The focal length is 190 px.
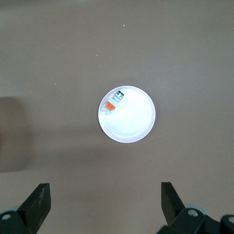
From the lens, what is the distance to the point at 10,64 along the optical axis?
627mm

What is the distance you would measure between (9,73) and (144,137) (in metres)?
0.50

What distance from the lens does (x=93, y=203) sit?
2.135ft

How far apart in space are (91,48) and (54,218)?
599mm

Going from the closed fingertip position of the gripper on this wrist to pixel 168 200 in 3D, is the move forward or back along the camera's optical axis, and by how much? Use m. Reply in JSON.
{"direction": "back", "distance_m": 0.039}

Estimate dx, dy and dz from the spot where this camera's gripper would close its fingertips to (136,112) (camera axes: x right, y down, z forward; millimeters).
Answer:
(73, -76, 458)

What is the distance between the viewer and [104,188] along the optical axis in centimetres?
64.6

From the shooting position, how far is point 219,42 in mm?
603

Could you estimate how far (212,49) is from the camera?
60.5cm

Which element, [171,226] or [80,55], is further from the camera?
[80,55]

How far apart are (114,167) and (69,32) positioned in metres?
0.47

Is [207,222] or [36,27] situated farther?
[36,27]

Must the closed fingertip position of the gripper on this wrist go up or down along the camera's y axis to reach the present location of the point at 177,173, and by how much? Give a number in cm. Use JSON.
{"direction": "down", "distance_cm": 13.2}

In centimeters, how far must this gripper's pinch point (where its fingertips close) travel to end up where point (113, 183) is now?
50.9

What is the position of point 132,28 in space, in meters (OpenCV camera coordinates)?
(0.051, -0.286, 0.608)

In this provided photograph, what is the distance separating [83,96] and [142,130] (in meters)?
0.22

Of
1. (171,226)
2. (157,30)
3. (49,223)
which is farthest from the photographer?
(49,223)

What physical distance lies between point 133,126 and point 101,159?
156 millimetres

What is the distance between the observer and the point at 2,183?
65.6cm

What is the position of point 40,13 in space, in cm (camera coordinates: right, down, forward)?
(-25.1, -33.7, 61.4)

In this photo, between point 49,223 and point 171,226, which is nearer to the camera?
point 171,226

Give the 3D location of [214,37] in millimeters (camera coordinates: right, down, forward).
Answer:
(314, -257, 602)

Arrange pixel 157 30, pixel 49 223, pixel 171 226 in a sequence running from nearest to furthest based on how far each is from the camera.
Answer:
1. pixel 171 226
2. pixel 157 30
3. pixel 49 223

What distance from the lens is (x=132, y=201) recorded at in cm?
64.6

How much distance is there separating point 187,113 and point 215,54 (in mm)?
211

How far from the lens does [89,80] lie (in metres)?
0.62

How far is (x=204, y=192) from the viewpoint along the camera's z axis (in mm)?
637
